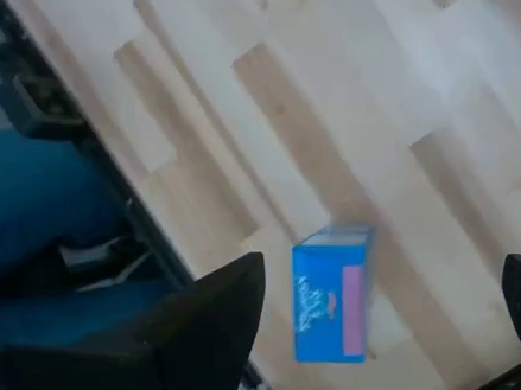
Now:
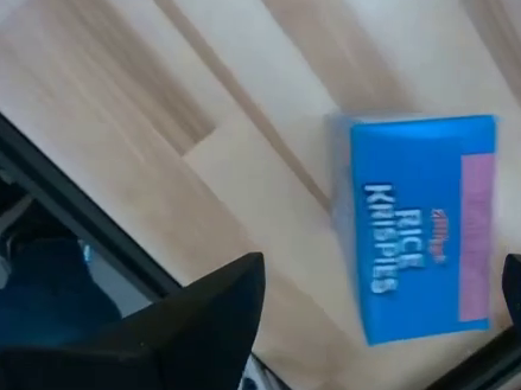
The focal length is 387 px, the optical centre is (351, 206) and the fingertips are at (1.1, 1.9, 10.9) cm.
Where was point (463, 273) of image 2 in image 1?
[345, 326]
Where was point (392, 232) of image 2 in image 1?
[308, 301]
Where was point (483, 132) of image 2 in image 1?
[355, 255]
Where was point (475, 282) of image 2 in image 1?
[351, 332]
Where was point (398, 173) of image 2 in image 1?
[312, 272]
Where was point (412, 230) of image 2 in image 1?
[316, 301]
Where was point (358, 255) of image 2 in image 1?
[293, 311]
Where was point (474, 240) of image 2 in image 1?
[349, 309]
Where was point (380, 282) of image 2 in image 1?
[303, 326]
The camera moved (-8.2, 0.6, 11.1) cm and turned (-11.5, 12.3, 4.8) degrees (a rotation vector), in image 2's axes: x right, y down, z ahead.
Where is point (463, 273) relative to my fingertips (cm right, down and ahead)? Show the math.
Same point in image 1: (345, 326)
Lens distortion: small
Corrected for the turn = (345, 326) rotated by (11.5, -12.3, -4.8) degrees = (269, 250)
Shift in x = 269 - 463 = -194 px
Pixels from centre = 269 - 351 = -82 px
Depth = (focal length × move right - pixels from centre × move ahead) / shift = (387 × (-8.2) - (-82) × 11.1) / (-194) = (-3173.4 - (-910.2)) / (-194) = -2263.2 / (-194) = 11.7 cm
Right of the camera = (x - centre x) × depth / focal length = (463 - 351) × 11.7 / 387 = 3.4 cm
Down from the camera = (y - centre y) × depth / focal length = (273 - 206) × 11.7 / 387 = 2.0 cm
From the fingertips = (right, down, depth) - fingertips = (3.4, 2.0, 11.7) - (1.1, 1.9, 10.9) = (2.3, 0.1, 0.8) cm
Between the fingers? maybe
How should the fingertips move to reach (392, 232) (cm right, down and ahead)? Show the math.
Same point in image 1: (308, 301)
Lens distortion: small
Corrected for the turn = (308, 301) rotated by (11.5, -12.3, -4.8) degrees = (228, 231)
Shift in x = 228 - 392 = -164 px
Pixels from centre = 228 - 351 = -123 px
Depth = (focal length × move right - pixels from centre × move ahead) / shift = (387 × (-8.2) - (-123) × 11.1) / (-164) = (-3173.4 - (-1365.3)) / (-164) = -1808.1 / (-164) = 11.0 cm
Right of the camera = (x - centre x) × depth / focal length = (392 - 351) × 11.0 / 387 = 1.2 cm
Down from the camera = (y - centre y) × depth / focal length = (232 - 206) × 11.0 / 387 = 0.7 cm
From the fingertips = (right, down, depth) - fingertips = (1.2, 0.7, 11.0) - (1.1, 1.9, 10.9) = (0.1, -1.2, 0.1) cm
Between the fingers? yes
